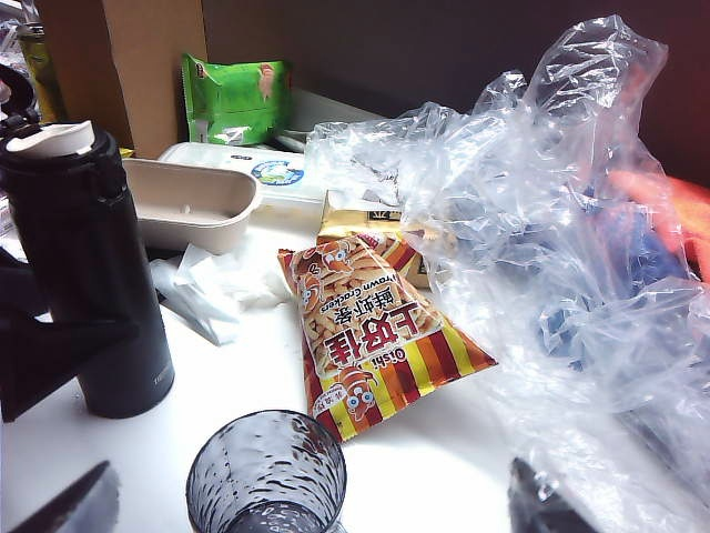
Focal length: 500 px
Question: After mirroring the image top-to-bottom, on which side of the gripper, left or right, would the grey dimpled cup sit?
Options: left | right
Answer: left

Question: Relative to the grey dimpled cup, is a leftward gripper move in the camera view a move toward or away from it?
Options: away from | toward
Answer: toward

